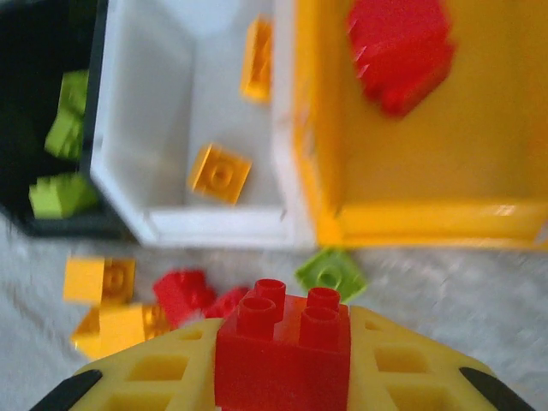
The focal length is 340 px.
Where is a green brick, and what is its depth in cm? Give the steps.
Pixel: (330, 274)
Edges: (313, 255), (349, 301)
Size in the image = sqrt((349 - 313)^2 + (301 - 255)^2) = 58 px
Physical size: about 3.2 cm
Distance = focal length * physical size / size in the image = 340 * 3.2 / 58 = 18.8 cm
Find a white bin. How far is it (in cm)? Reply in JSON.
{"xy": [154, 128], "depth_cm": 22.6}
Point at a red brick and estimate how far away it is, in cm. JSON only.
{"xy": [282, 342], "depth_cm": 7.3}
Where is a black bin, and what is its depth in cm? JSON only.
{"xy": [35, 17], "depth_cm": 25.2}
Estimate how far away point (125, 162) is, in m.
0.201
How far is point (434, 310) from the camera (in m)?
0.189
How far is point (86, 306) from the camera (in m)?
0.281
